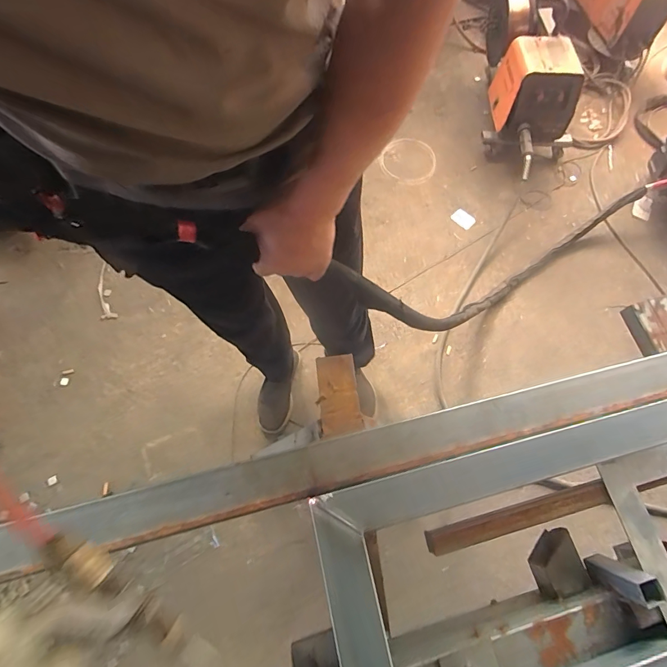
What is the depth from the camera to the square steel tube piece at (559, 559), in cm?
41.0
